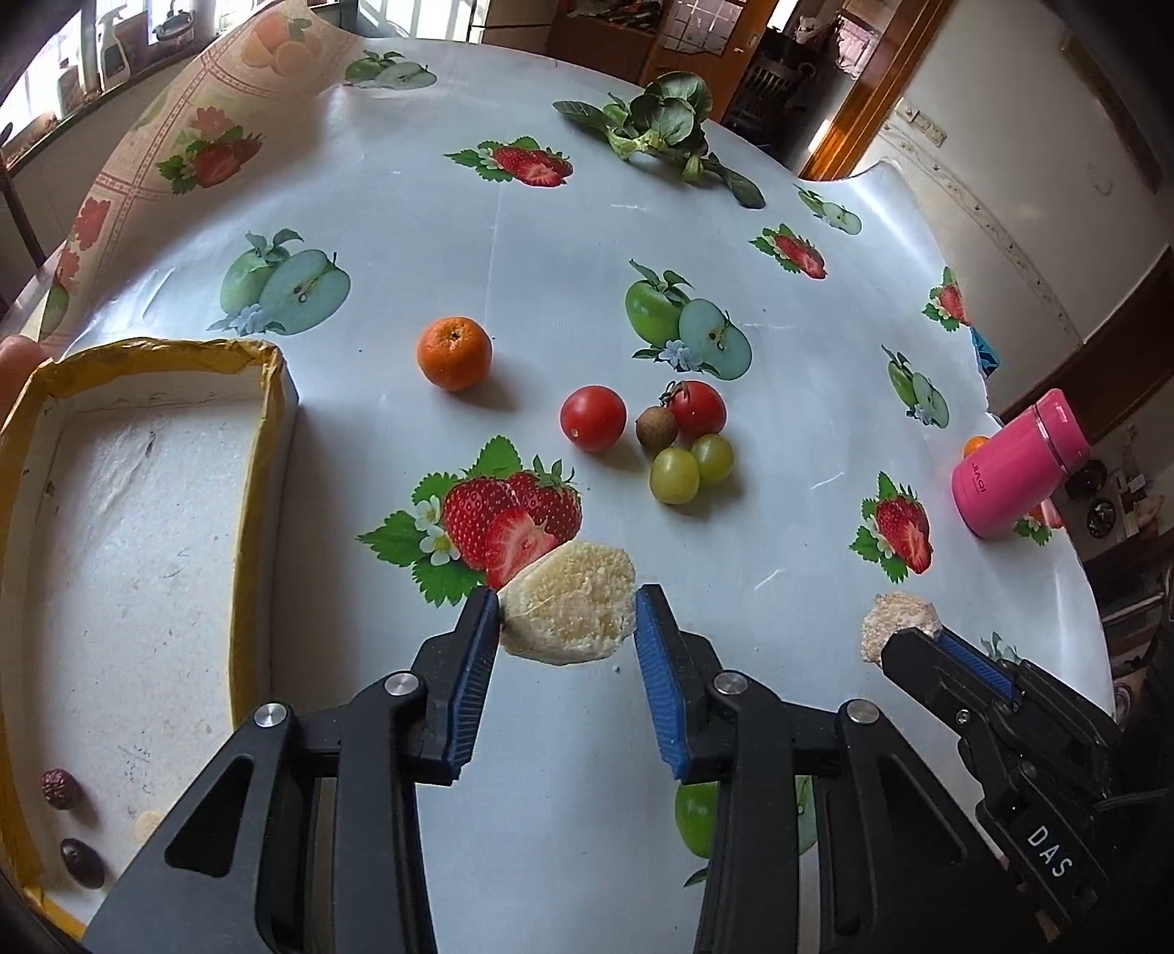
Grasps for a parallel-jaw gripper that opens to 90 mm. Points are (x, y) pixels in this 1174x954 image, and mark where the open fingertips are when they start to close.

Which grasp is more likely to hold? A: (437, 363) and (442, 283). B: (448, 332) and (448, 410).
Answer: B

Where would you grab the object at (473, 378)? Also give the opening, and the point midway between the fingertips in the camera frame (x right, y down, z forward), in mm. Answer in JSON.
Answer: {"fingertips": [[397, 371], [511, 368]], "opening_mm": 57, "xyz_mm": [-54, -55, 212]}

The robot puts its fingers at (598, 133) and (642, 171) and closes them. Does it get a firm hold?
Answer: No

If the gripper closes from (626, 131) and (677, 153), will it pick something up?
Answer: Yes

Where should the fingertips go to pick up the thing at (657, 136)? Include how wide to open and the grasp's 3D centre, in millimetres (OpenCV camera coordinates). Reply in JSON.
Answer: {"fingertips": [[637, 123], [663, 170]], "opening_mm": 72, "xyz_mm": [73, -287, 302]}

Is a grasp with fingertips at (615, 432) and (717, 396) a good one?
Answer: No

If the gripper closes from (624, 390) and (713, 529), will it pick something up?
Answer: Yes

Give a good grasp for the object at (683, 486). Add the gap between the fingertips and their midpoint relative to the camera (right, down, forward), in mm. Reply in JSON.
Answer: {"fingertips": [[669, 377], [692, 521]], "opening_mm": 85, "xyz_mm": [59, -20, 222]}

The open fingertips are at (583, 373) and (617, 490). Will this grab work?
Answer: Yes

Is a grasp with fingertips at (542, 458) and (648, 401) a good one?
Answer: No

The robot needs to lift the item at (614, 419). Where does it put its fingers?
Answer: [[539, 406], [639, 450]]

